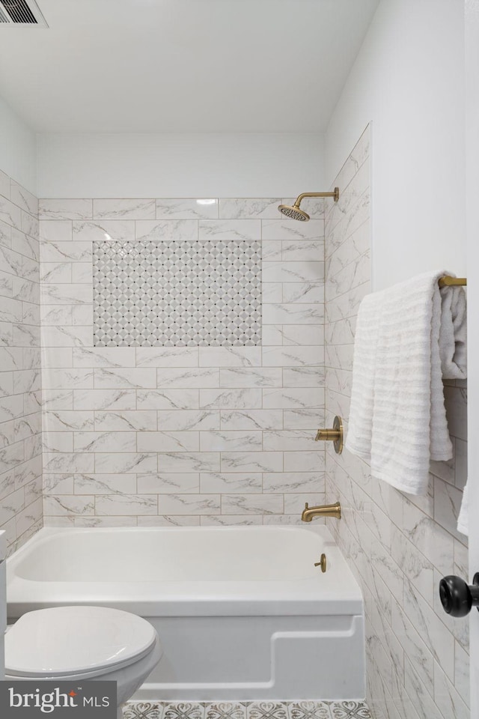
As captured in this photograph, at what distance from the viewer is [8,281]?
260 cm

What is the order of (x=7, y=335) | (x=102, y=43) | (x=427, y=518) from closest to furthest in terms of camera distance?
1. (x=427, y=518)
2. (x=102, y=43)
3. (x=7, y=335)

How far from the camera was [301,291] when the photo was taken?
304cm

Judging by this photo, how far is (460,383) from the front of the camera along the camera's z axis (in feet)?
3.92

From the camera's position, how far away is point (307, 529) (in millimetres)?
2939

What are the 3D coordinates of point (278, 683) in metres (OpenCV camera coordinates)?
(0.16, 1.36, 2.17)

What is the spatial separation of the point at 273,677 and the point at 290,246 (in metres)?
2.19

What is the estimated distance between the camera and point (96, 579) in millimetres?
2902

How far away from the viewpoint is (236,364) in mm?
3047

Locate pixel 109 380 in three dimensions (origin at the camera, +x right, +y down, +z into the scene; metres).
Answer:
(-0.76, 0.12, 3.04)

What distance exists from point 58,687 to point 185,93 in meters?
2.52

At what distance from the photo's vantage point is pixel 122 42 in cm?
210

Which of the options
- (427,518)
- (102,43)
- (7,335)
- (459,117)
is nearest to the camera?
(459,117)

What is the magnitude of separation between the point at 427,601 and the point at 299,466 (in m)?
1.65

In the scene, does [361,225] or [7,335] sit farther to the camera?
[7,335]

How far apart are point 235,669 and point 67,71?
8.92ft

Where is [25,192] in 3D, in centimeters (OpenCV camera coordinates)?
(-118, -92, 284)

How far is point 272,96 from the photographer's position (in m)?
2.57

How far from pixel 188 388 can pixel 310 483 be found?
0.92 m

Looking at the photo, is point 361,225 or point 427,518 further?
point 361,225

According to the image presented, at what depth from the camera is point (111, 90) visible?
8.26 feet

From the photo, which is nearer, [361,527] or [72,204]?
[361,527]

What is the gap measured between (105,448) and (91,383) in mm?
388
